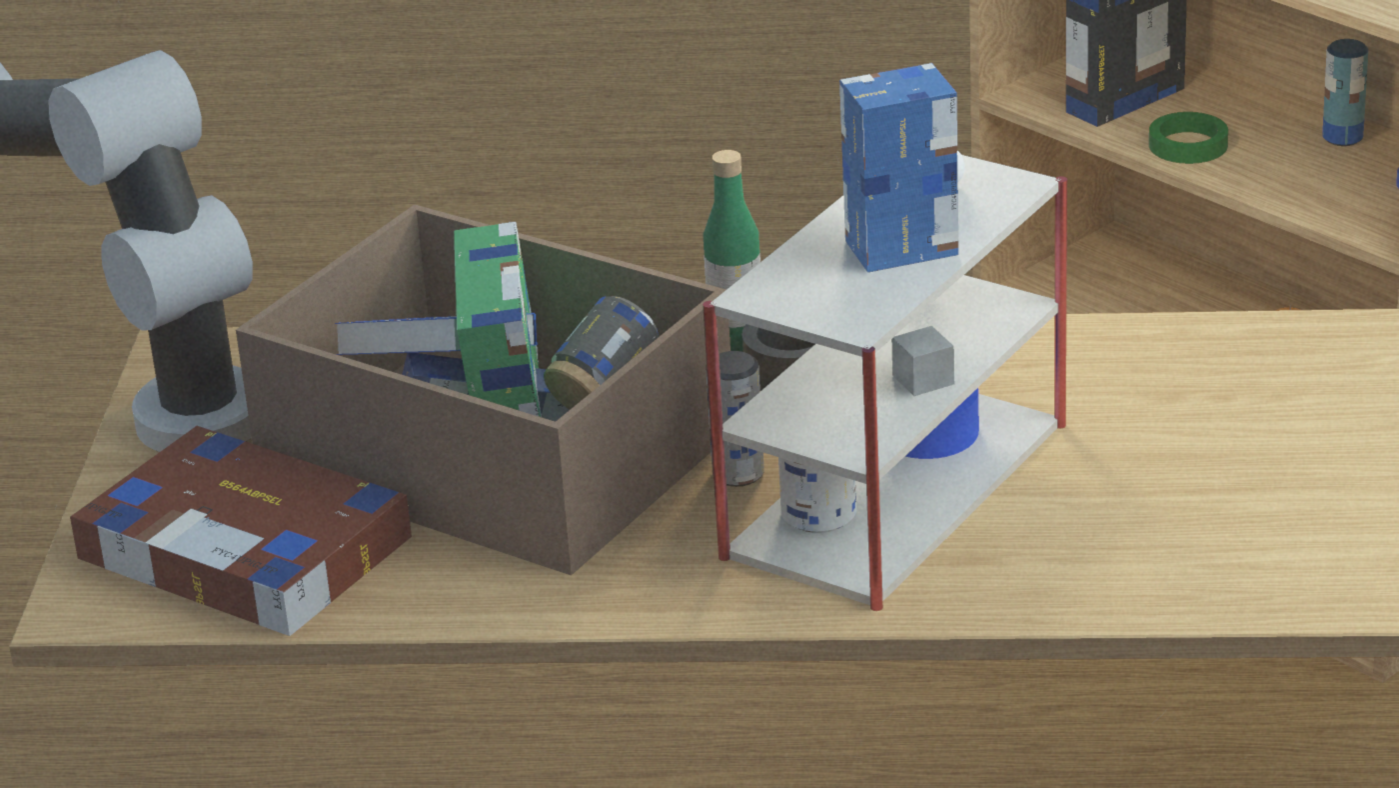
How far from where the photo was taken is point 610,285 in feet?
11.050

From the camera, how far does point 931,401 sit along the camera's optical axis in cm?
312.6

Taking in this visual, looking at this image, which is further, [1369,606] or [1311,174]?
[1311,174]

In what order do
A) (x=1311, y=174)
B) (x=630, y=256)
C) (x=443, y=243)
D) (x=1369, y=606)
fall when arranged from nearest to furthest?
(x=1369, y=606)
(x=443, y=243)
(x=1311, y=174)
(x=630, y=256)

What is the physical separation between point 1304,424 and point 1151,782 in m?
0.930

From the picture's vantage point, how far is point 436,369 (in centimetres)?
328.1

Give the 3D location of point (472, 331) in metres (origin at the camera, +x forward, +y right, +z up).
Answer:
(3.189, -0.224, 0.062)

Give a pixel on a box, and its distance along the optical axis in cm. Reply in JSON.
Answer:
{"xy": [242, 529], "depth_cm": 317.8}

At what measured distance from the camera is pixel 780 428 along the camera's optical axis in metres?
3.099

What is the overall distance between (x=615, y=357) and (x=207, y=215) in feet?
1.488

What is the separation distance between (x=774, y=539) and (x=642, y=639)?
7.60 inches

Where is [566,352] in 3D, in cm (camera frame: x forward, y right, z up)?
(325.1, -13.4, 4.2)

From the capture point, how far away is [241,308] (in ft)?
17.431

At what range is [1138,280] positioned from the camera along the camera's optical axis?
180.53 inches

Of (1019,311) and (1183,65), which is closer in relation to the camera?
(1019,311)

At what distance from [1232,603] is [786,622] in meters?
0.423

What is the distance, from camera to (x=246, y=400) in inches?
130.73

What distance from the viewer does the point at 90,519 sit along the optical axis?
3.208 m
